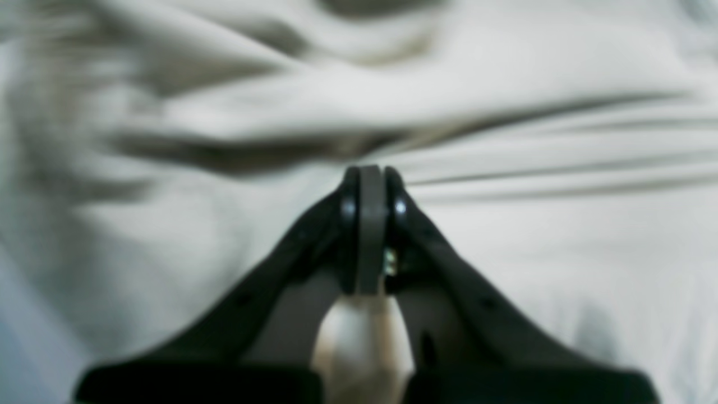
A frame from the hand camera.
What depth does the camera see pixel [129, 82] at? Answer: around 113 mm
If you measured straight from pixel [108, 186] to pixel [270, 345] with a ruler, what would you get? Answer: around 104 mm
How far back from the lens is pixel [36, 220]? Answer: around 113 mm
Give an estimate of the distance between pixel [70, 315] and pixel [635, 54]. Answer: around 248 mm
